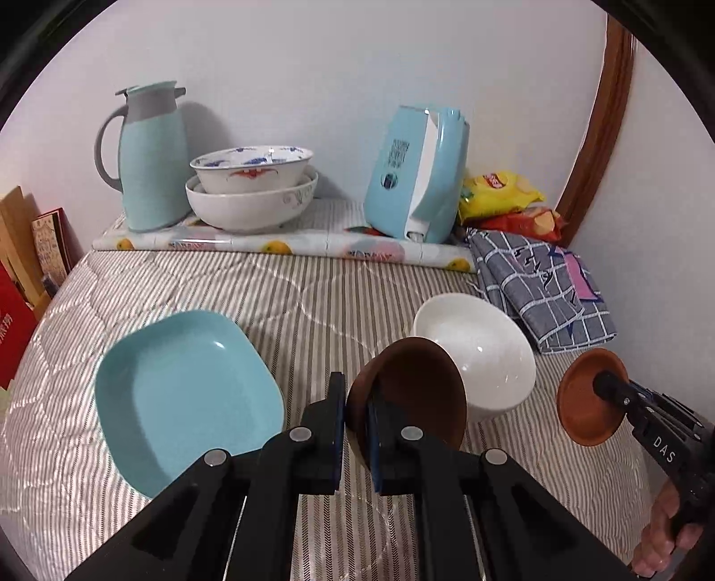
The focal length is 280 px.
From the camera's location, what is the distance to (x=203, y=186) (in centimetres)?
30.6

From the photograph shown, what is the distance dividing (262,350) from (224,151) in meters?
0.348

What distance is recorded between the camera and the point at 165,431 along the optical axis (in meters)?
0.163

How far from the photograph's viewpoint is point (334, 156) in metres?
0.433

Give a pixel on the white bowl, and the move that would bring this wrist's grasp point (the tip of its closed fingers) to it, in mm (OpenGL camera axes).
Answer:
[487, 353], offset (134, -8, -118)

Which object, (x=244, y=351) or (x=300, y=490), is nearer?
(x=300, y=490)

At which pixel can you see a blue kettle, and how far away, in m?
(420, 174), 0.318 m

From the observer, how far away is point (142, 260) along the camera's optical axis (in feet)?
0.995

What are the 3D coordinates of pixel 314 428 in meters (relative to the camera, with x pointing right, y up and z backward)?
(-0.012, -0.037, -0.082)

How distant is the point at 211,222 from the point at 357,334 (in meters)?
0.237

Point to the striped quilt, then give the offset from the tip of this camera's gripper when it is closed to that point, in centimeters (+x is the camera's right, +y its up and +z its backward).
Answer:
(313, 291), offset (-4.5, 5.7, -18.1)

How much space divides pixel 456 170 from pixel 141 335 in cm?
35.7

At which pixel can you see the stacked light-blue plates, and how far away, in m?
(179, 393), 0.186 m

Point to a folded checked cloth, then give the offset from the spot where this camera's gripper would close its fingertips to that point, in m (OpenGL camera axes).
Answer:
(545, 286), offset (0.285, 0.071, -0.204)

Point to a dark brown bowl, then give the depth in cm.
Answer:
(411, 393), 13.2 cm

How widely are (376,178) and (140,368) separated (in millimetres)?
379

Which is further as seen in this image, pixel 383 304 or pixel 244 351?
pixel 383 304

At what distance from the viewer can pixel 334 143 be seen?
16.35 inches

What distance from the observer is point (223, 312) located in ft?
0.884

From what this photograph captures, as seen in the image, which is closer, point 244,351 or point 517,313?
point 244,351

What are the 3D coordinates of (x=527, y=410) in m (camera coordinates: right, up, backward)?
(0.188, -0.107, -0.240)

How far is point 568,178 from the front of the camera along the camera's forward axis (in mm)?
454

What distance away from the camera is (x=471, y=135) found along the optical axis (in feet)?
1.335
